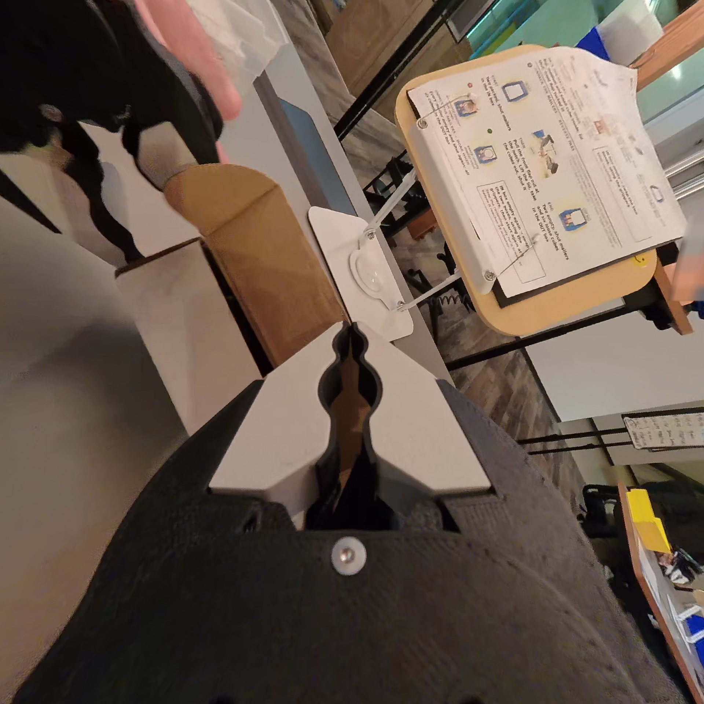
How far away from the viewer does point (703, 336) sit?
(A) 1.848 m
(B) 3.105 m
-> B
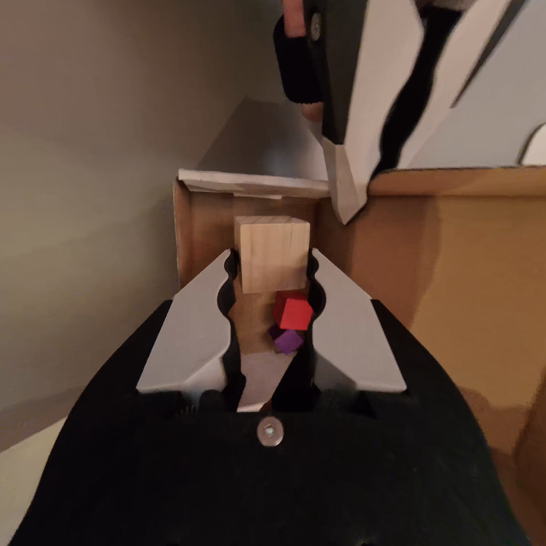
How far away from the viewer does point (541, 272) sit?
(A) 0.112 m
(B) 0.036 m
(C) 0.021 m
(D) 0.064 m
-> A
